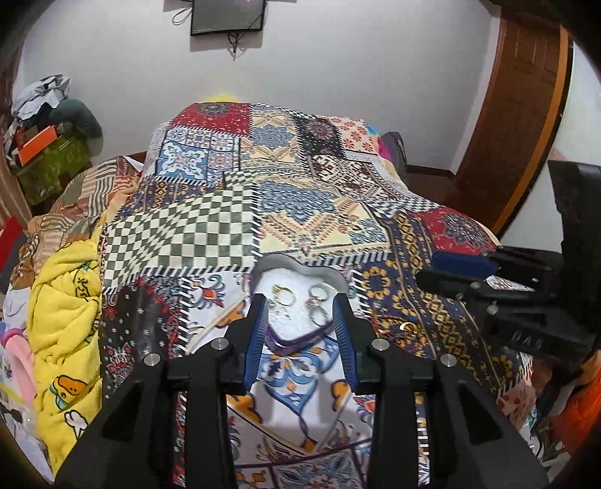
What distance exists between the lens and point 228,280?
0.239 m

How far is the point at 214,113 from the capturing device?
57.8cm

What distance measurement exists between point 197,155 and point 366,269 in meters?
0.478

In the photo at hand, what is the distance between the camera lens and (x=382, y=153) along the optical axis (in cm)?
74.3

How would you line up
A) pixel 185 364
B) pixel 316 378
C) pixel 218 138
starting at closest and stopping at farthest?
pixel 185 364 < pixel 316 378 < pixel 218 138

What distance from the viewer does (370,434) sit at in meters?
0.138

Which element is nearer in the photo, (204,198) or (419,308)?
(419,308)

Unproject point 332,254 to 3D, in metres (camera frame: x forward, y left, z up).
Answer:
(0.275, -0.038, -0.014)

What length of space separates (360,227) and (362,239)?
0.028 meters

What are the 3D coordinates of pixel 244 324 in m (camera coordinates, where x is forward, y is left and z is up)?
(0.091, 0.024, -0.035)

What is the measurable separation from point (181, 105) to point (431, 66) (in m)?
1.727

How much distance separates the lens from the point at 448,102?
1.336m

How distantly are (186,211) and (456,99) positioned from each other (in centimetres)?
211.6

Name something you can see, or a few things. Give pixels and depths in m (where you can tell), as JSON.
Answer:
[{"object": "white wall", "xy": [338, 67], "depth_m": 1.110}, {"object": "crumpled yellow cartoon blanket", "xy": [63, 320]}, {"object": "loud patchwork quilt", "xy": [285, 196], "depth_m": 0.328}]

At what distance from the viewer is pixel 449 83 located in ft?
3.969

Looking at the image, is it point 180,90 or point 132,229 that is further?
point 180,90

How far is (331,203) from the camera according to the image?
0.331 metres

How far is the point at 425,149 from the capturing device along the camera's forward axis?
167.9 cm
